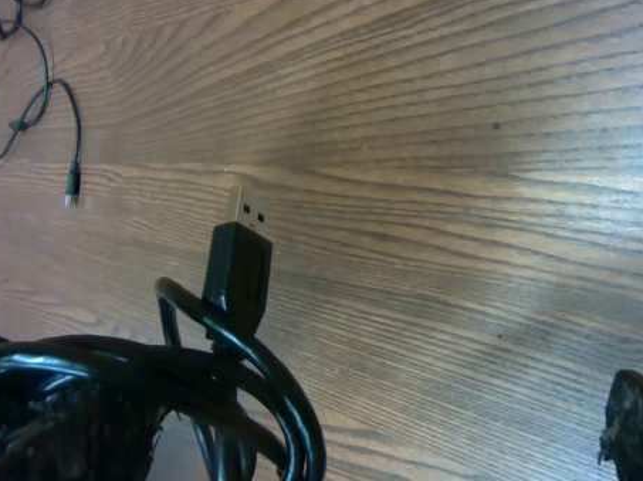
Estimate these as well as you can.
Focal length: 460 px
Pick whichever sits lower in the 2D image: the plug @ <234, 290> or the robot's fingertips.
The robot's fingertips.
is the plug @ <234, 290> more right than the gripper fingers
Nope.
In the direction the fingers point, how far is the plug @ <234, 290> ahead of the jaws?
27 mm.
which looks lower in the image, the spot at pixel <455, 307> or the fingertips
The fingertips.
